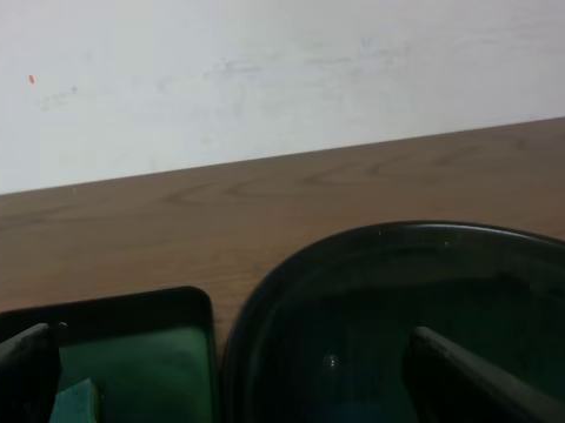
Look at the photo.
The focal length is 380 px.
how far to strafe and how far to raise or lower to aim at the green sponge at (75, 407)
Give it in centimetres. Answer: Left: 9.5 centimeters, down: 13.8 centimeters
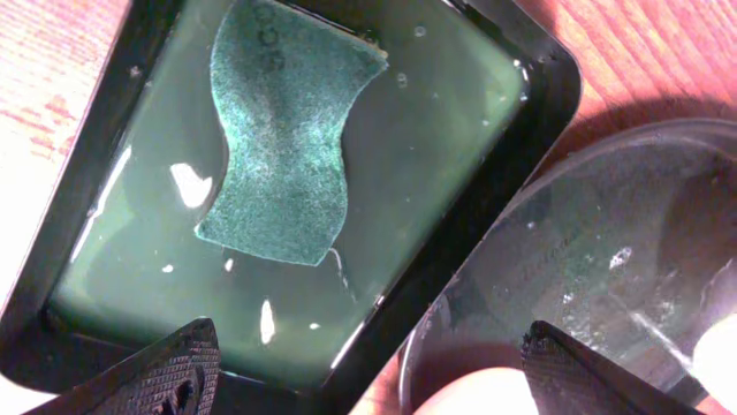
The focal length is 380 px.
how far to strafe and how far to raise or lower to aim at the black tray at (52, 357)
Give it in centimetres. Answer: Left: 16.5 centimeters, down: 8.2 centimeters
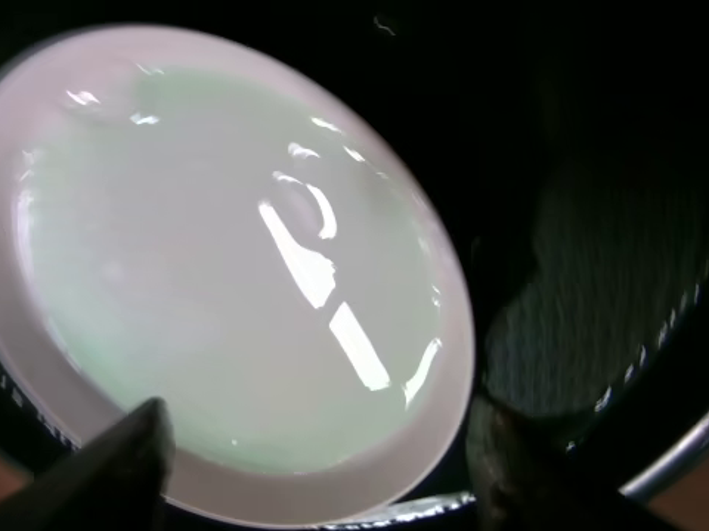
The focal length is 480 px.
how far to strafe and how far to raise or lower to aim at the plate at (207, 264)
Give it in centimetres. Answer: Left: 3.7 centimeters, up: 0.1 centimeters
